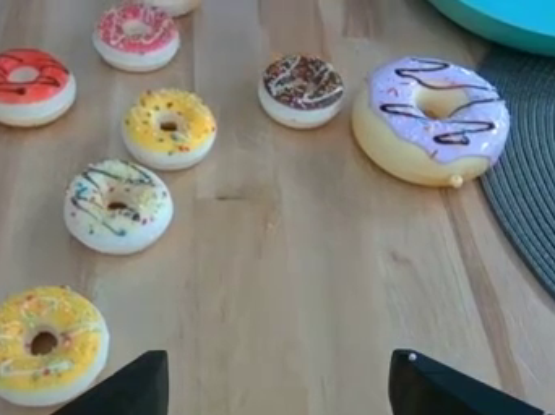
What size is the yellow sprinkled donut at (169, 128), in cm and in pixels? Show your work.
Physical size ≈ 4.6 cm
Edge pixels: (122, 129), (215, 129)
Size in pixels = 215 − 122 = 93 px
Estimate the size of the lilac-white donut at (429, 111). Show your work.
Physical size ≈ 7.9 cm
Edge pixels: (357, 98), (504, 147)
Size in pixels = √((504 − 357)² + (147 − 98)²) = 155 px
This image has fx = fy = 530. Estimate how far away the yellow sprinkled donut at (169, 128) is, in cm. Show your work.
Depth = focal length × physical size ÷ size in pixels = 530 × 4.6 ÷ 93 = 26.2 cm
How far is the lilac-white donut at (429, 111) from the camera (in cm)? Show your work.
Depth = focal length × physical size ÷ size in pixels = 530 × 7.9 ÷ 155 = 27.0 cm
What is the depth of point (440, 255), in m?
0.263
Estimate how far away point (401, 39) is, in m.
0.352
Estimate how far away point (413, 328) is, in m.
0.240
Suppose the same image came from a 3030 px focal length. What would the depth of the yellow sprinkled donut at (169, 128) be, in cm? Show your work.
Depth = focal length × physical size ÷ size in pixels = 3030 × 4.6 ÷ 93 = 149.9 cm
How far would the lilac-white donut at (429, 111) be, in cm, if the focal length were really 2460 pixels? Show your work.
Depth = focal length × physical size ÷ size in pixels = 2460 × 7.9 ÷ 155 = 125.4 cm
